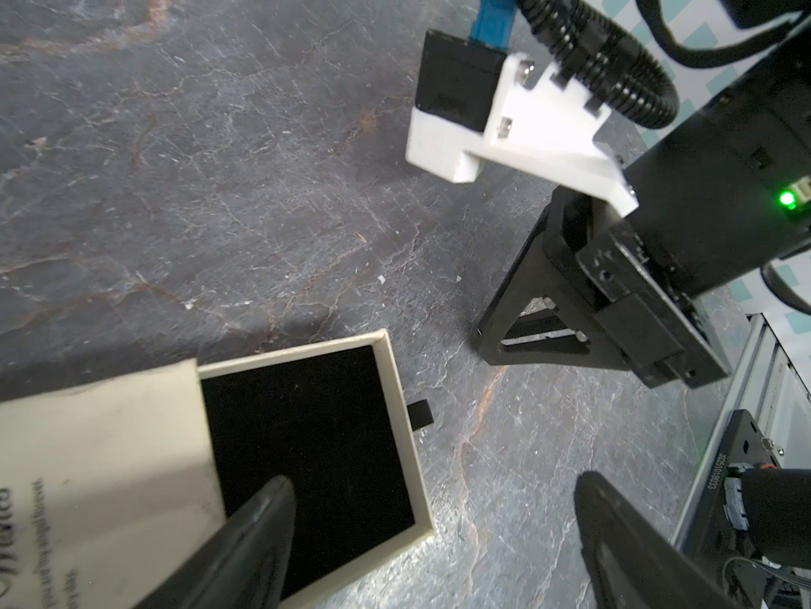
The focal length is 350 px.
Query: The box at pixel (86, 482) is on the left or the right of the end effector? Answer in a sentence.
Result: Aligning the TCP with the box requires a shift to the left.
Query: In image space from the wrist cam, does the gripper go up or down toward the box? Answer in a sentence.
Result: For the fingers to point right at the box, the wrist-cam view says move up.
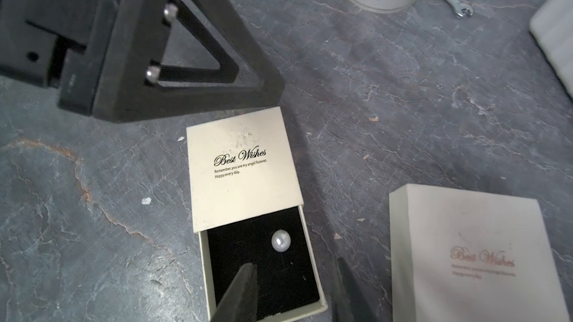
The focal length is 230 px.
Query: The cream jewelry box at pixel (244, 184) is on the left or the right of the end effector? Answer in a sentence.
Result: Aligning the TCP with the cream jewelry box at pixel (244, 184) requires a shift to the left.
